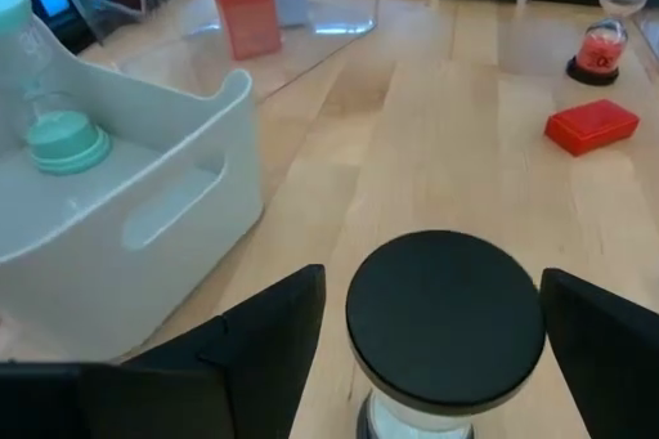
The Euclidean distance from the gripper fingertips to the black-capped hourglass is 1.6 cm.
